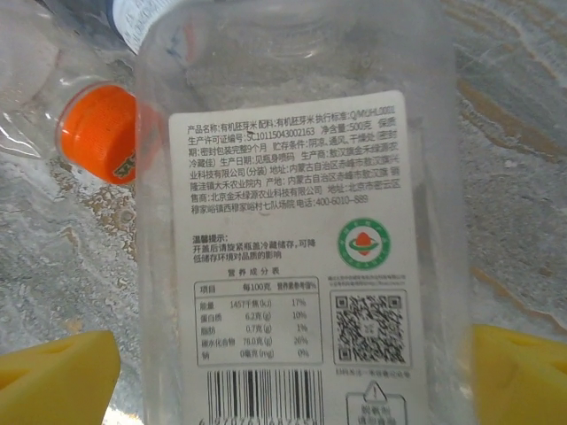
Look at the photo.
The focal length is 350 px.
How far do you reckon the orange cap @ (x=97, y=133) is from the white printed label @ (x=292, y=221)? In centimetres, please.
6.8 cm

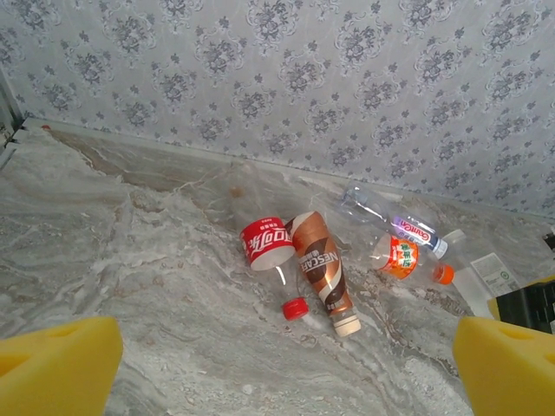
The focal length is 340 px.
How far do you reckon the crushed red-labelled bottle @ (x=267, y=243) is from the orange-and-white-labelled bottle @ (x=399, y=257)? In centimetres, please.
18.9 cm

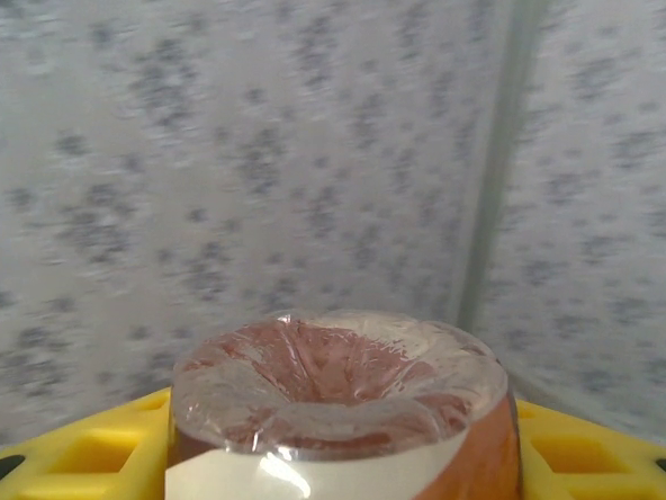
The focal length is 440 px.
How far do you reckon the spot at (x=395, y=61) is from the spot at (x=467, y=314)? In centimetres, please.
46.2 cm

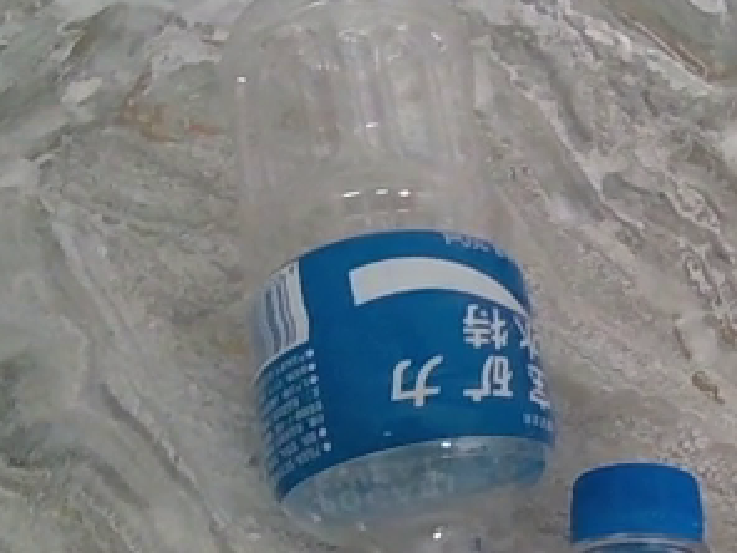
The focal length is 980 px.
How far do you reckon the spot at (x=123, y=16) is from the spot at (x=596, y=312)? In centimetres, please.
16.1 cm

